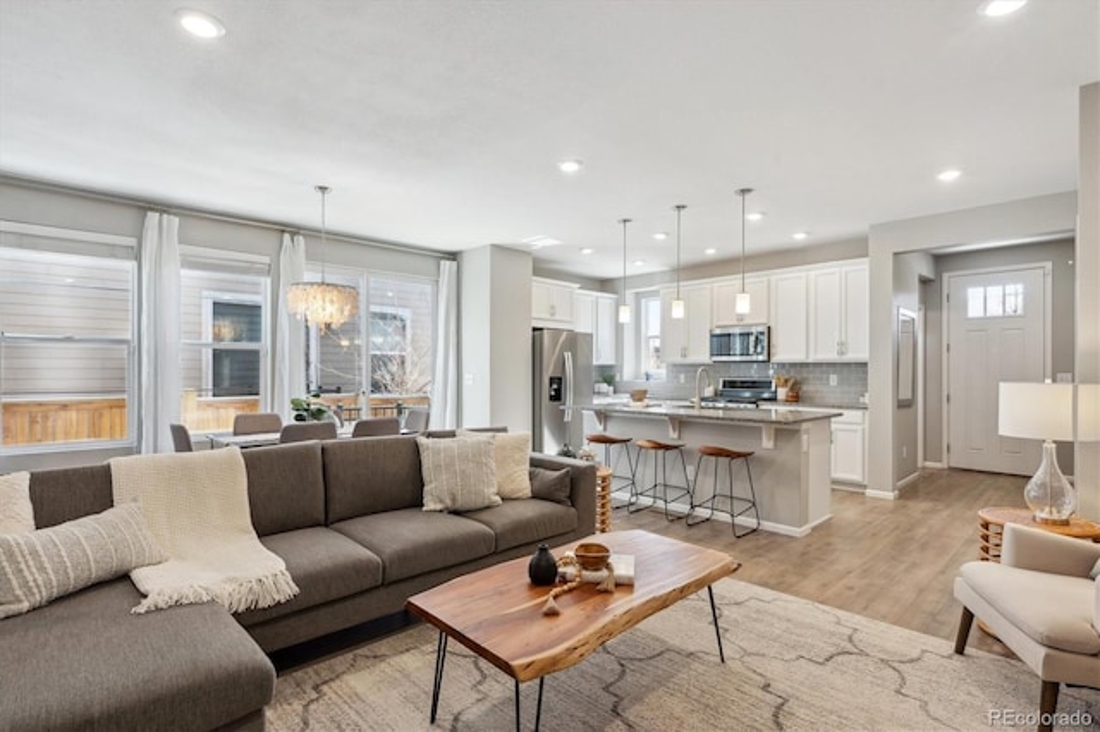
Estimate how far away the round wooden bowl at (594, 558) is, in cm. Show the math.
Edge pixels: (573, 556), (610, 556)
Real size ~ 14.2 cm
Apparent size = 610 - 573 = 37 px
Focal length ~ 560 px
Distance from the camera = focal length * real size / apparent size = 560 * 14.2 / 37 = 214.9 cm
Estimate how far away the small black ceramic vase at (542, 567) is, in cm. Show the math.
Edge pixels: (543, 543), (543, 587)
Real size ~ 16.7 cm
Apparent size = 587 - 543 = 44 px
Distance from the camera = focal length * real size / apparent size = 560 * 16.7 / 44 = 212.5 cm
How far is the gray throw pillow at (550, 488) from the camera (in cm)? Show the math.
Edge pixels: (530, 485), (571, 485)
Real size ~ 25.2 cm
Apparent size = 571 - 530 = 41 px
Distance from the camera = focal length * real size / apparent size = 560 * 25.2 / 41 = 344.2 cm
